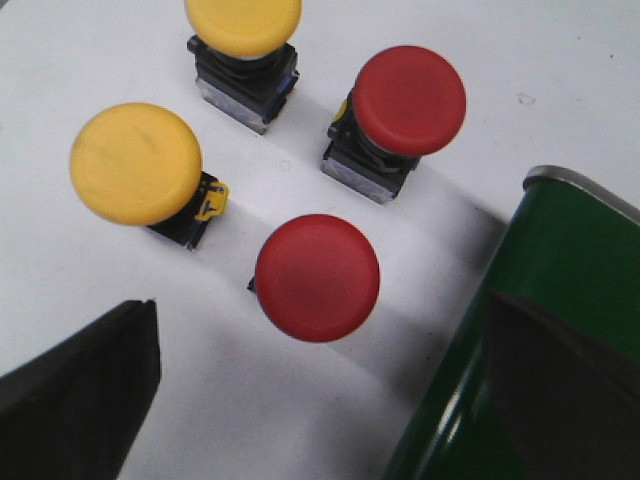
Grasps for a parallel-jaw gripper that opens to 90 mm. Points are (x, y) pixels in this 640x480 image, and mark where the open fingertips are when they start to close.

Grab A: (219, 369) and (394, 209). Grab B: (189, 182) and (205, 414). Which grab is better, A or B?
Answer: A

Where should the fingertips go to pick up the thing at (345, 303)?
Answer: [[264, 210], [358, 356]]

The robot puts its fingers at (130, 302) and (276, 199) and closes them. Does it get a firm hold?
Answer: No

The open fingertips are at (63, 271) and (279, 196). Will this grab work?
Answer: No

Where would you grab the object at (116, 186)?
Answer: [[80, 239], [225, 137]]

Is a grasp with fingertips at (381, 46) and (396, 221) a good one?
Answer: Yes

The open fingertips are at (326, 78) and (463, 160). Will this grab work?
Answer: Yes

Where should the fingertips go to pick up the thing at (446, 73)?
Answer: [[323, 86], [453, 176]]

